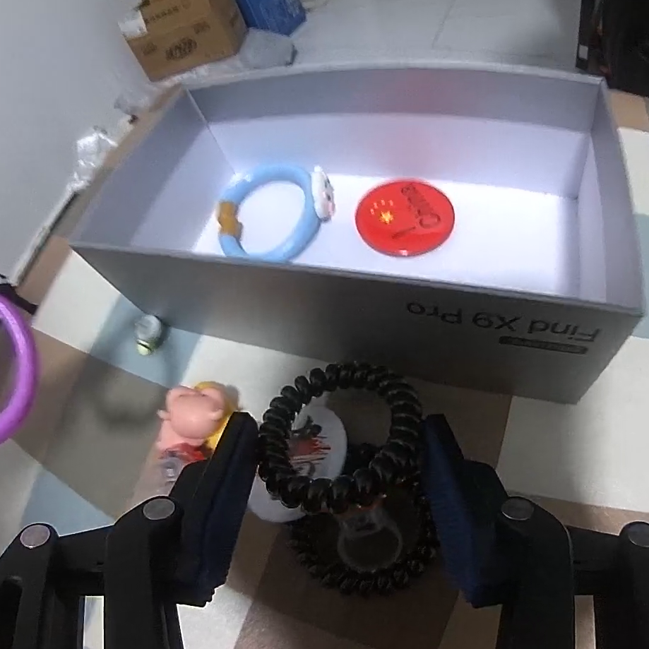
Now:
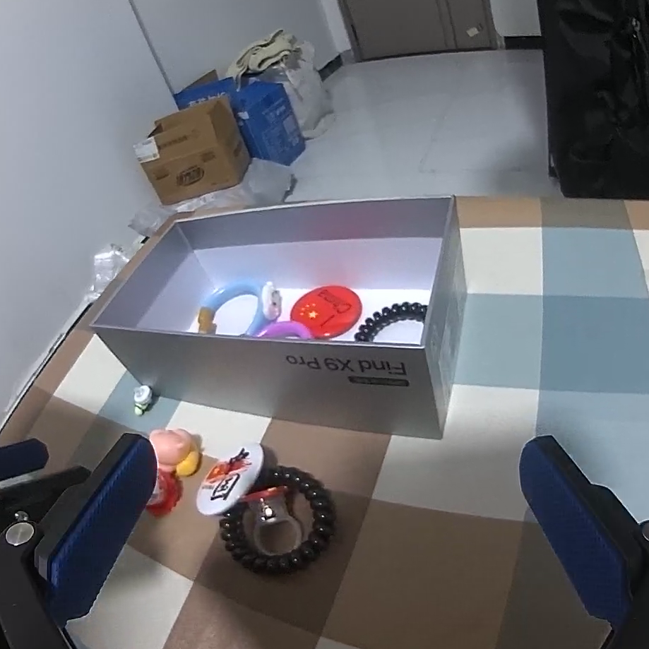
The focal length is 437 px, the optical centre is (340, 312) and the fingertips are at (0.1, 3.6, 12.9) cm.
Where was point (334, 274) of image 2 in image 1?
[411, 163]
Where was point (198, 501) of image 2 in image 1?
[252, 497]
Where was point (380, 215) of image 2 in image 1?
[483, 90]
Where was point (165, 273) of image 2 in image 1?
[171, 157]
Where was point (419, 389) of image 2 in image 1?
[594, 356]
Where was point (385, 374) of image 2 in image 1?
[561, 339]
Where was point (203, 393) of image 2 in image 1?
[236, 327]
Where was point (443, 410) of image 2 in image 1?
[593, 376]
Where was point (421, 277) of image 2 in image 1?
[541, 178]
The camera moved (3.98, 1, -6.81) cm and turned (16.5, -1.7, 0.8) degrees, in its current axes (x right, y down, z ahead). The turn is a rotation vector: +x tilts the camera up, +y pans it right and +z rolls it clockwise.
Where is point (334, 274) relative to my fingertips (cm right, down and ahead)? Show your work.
Same point in image 1: (411, 163)
Lens distortion: small
Without the rotation = (411, 163) rotated by (-16.5, 1.7, -0.8) degrees = (419, 293)
Shift in x = 419 - 334 = 85 px
Pixels from centre = 419 - 340 = 79 px
Depth = (focal length * move right - pixels from centre * move ahead) / shift = (437 * 3.98 - 79 * (-6.81)) / 85 = (1739.26 - (-537.99)) / 85 = 2277.25 / 85 = 26.8 cm
Right of the camera = (x - centre x) * depth / focal length = (334 - 340) * 26.8 / 437 = -0.4 cm
Down from the camera = (y - centre y) * depth / focal length = (274 - 312) * 26.8 / 437 = -2.3 cm
From the fingertips = (right, down, depth) - fingertips = (-0.4, -2.3, 26.8) - (0.1, 3.6, 12.9) = (-0.5, -5.9, 13.9) cm
Between the fingers? no
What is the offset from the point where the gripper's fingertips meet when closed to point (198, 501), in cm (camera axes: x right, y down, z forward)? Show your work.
Same point in image 1: (252, 497)
Lens distortion: large, but it has little effect on this depth
Without the rotation = (252, 497) rotated by (-16.5, 1.7, -0.8) degrees = (254, 671)
Shift in y = 671 - 501 = 170 px
Pixels from centre = 671 - 312 = 359 px
Depth = (focal length * move down - pixels from centre * move ahead) / shift = (437 * 1 - 359 * (-6.81)) / 170 = (437 - (-2444.79)) / 170 = 2881.79 / 170 = 17.0 cm
Right of the camera ≈ -6.1 cm
Down from the camera ≈ 8.1 cm
From the fingertips = (right, down, depth) - fingertips = (-6.1, 8.1, 17.0) - (0.1, 3.6, 12.9) = (-6.2, 4.5, 4.1) cm
Between the fingers? no
